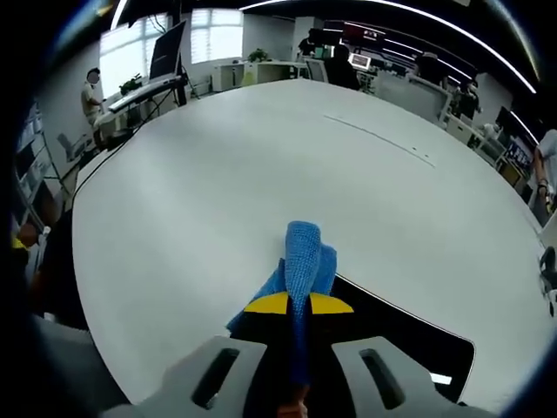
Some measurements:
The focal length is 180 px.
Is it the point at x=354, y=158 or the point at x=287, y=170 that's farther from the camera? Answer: the point at x=354, y=158
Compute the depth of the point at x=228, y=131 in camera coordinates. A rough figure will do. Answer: 315 mm
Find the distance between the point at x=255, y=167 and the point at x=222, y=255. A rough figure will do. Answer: 130 mm
